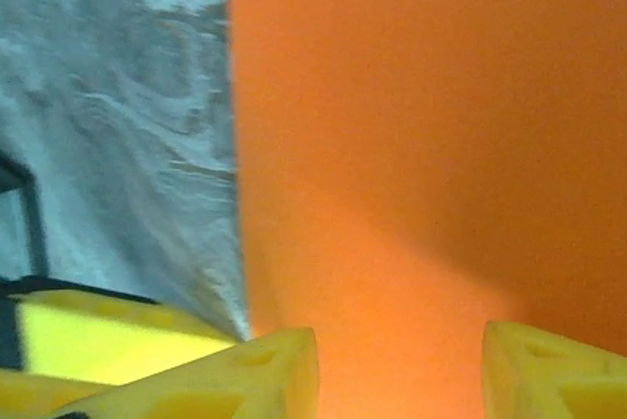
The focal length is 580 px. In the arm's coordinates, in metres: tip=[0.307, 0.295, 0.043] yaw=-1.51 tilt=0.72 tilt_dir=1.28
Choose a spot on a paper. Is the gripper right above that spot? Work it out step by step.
Paper: pixel (483, 31)
Going straight down, the gripper lands at: (468, 303)
Error right in the picture ≈ 0.004 m
Error up in the picture ≈ 0.051 m
Picture right, in the arm's axes = (cos(yaw), sin(yaw)) = (cos(-1.51), sin(-1.51)) = (0.061, -0.998)
Picture up, in the arm's axes = (-sin(yaw), cos(yaw)) = (0.998, 0.061)
Move = error right × picture right + error up × picture up = 0.004 × (0.061, -0.998) + 0.051 × (0.998, 0.061) = (0.051, -0.001) m
Target = tip + move = (0.307, 0.295) + (0.051, -0.001) = (0.358, 0.294) m
Distance to move = √(0.051² + (-0.001)²) = 0.051 m
Lined up (within 0.02 m)? 0.051 ≥ 0.02, so no
